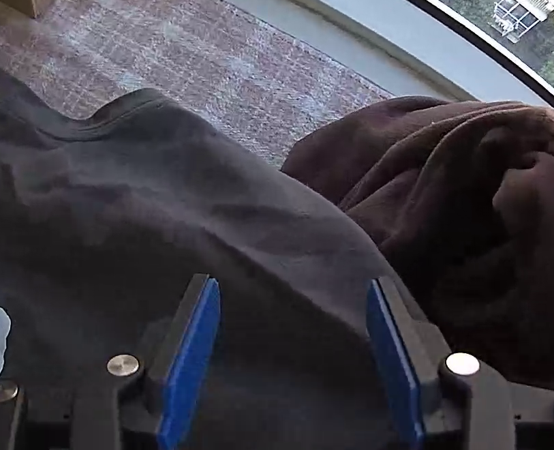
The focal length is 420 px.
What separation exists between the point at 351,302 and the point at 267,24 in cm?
13.7

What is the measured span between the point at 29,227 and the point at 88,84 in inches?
2.62

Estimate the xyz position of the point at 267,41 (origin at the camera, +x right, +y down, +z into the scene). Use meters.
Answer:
(-0.005, -0.087, 0.186)

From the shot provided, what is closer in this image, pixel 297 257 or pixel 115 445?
pixel 115 445

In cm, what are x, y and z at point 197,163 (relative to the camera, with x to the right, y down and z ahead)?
(-3.0, -2.3, 15.5)

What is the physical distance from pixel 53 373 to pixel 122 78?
0.126m

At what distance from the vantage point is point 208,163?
15.4 centimetres

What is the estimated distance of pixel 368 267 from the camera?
134 mm

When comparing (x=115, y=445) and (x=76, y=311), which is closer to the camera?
(x=115, y=445)

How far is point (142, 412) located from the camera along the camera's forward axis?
0.219 ft

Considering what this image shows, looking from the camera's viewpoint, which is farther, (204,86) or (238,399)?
(204,86)

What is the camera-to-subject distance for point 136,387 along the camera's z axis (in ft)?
0.234

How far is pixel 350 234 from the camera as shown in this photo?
138 mm

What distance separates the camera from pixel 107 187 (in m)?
0.153

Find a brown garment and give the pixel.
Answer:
(549, 241)

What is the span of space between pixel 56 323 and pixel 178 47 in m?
0.129

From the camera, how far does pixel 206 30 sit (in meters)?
0.180

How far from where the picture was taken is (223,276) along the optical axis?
0.138 metres
